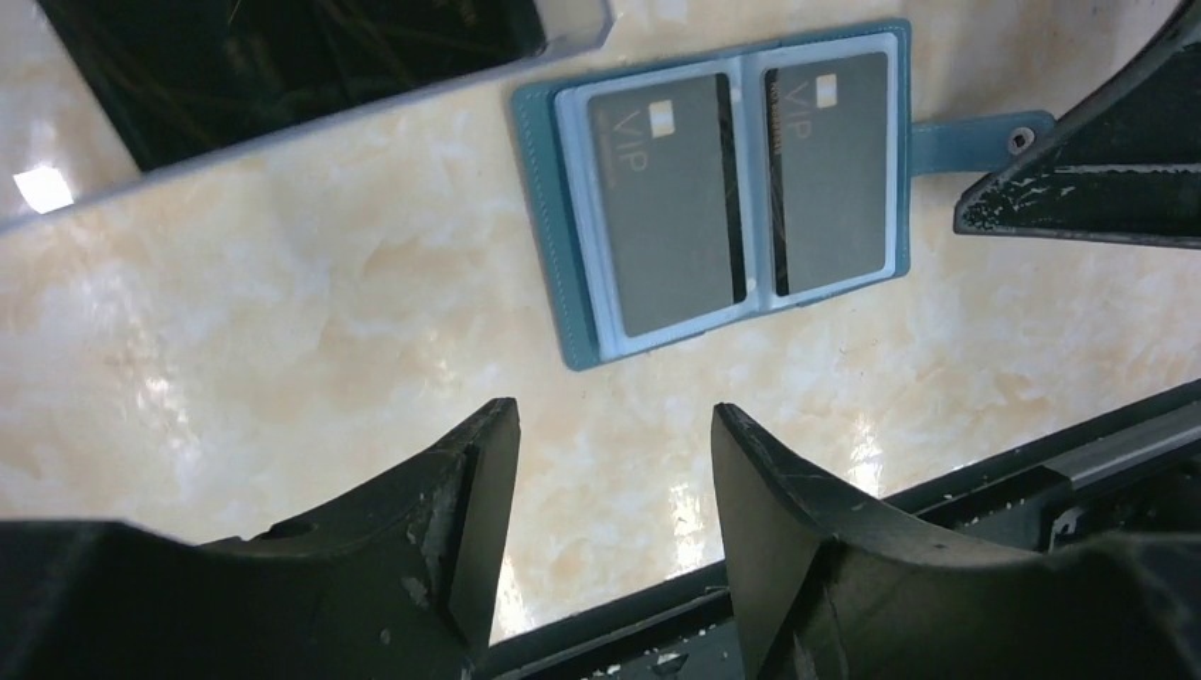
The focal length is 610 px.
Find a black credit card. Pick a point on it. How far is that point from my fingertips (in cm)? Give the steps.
Where the fingertips would meet: pixel (610, 419), depth: about 14.9 cm
Black credit card: pixel (660, 123), depth: about 20.7 cm
Ahead = object depth - fingertip depth = 20.7 - 14.9 = 5.8 cm
Right of the fingertips: about 1.7 cm
Down from the fingertips: about -9.3 cm
Distance = sqrt(ahead^2 + right^2 + down^2) = sqrt(5.8^2 + 1.7^2 + (-9.3)^2) = 11.1 cm
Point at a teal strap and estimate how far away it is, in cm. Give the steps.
Location: (965, 145)
Edges: (979, 118), (984, 171)
Span in pixels = sqrt((984 - 979)^2 + (171 - 118)^2) = 53 px
Real span: about 2.1 cm
Distance = focal length * real span / span in pixels = 610 * 2.1 / 53 = 24.2 cm
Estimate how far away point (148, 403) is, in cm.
19.6
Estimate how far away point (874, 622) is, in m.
0.06
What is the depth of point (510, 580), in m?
0.26
